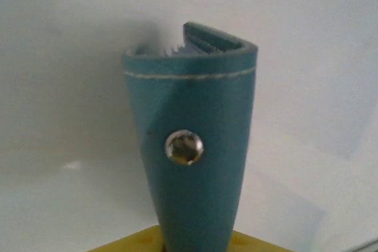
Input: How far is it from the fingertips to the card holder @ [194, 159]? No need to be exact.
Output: 5 cm
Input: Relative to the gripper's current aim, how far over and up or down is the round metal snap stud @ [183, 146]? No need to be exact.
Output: left: 0 cm, then up: 5 cm
